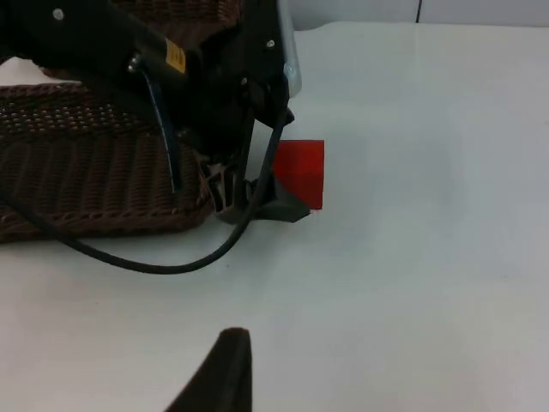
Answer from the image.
For this image, determine the depth of the bench at (429, 258). No need to be exact.

about 0.47 m

What's the distance from my viewpoint to point (376, 221)? No need to be exact.

about 0.50 m

I want to know how far the red cube at (302, 172) is from the camera. No need to be exact.

about 0.47 m

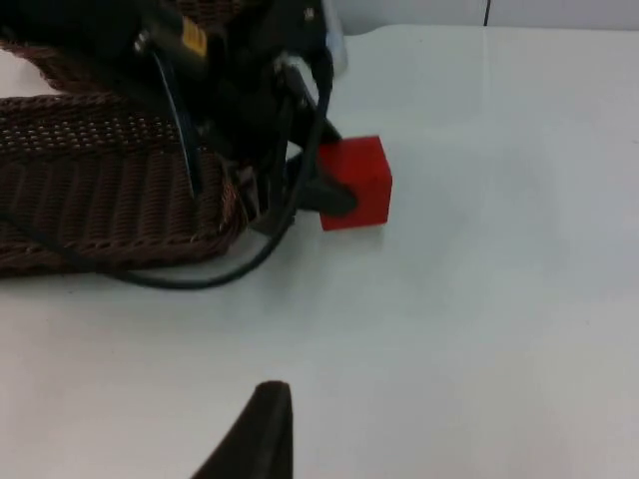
For this image, determine the depth of point (48, 289). No need to be exact.

about 0.49 m

What's the distance from my viewpoint to point (568, 187)? No need to be exact.

about 0.54 m

I want to know how far the red cube at (358, 180) is from the camera. No need to be exact.

about 0.42 m

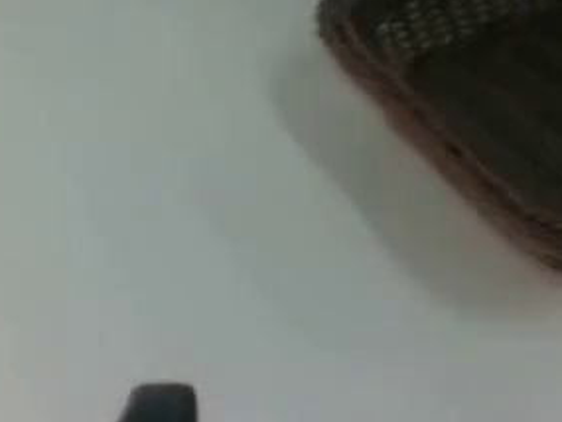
For this image, determine the depth of point (279, 328). No need to be exact.

about 0.51 m

What's the distance from my viewpoint to point (397, 395)? No need to be exact.

about 0.49 m

I want to know how far point (83, 310) is from the camera. No need to be exact.

about 0.51 m

